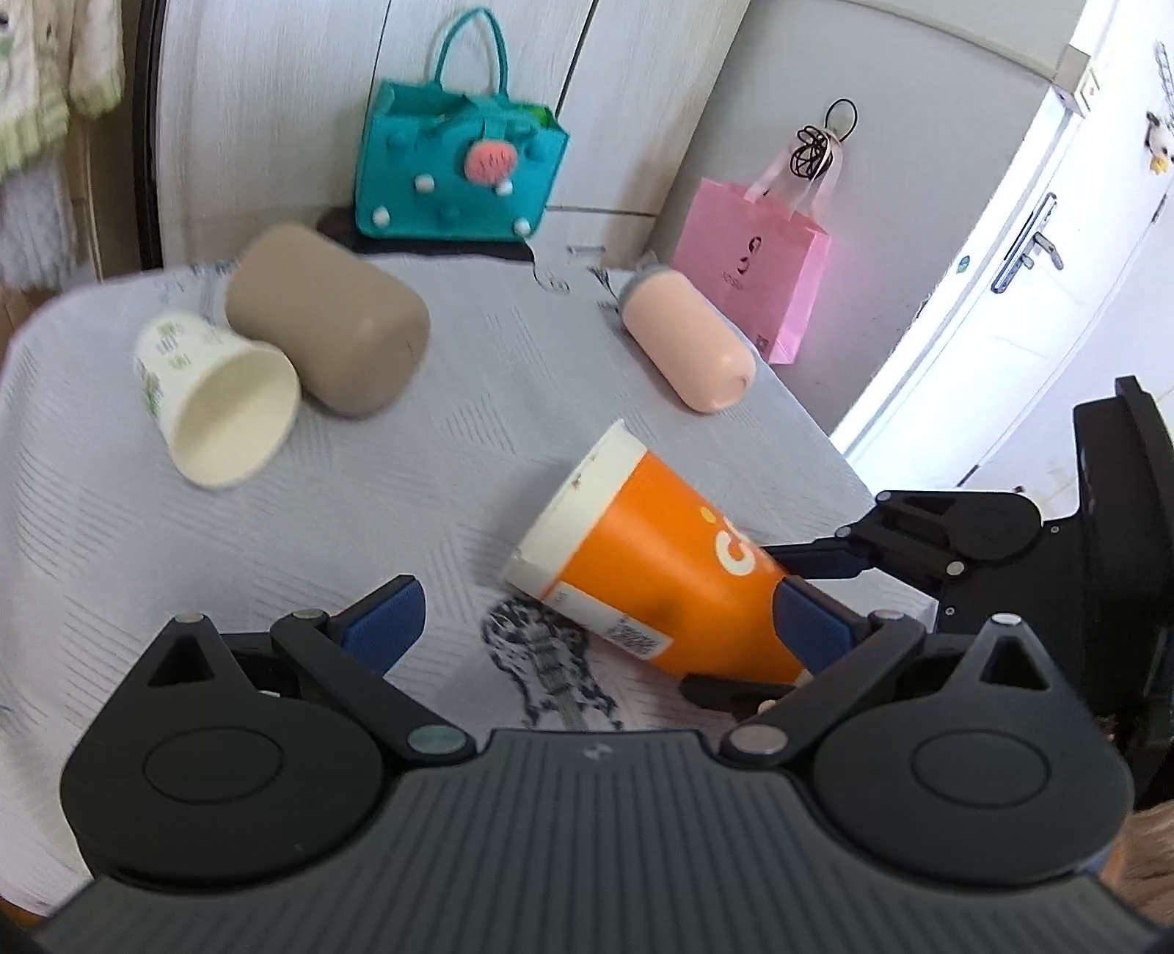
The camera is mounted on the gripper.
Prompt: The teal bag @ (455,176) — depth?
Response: roughly 66.1 cm

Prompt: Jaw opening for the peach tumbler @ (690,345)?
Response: roughly 5.9 cm

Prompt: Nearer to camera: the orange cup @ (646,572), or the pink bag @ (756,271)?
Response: the orange cup

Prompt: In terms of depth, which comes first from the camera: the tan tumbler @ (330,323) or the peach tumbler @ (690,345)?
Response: the tan tumbler

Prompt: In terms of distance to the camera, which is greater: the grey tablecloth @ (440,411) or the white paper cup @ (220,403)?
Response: the grey tablecloth

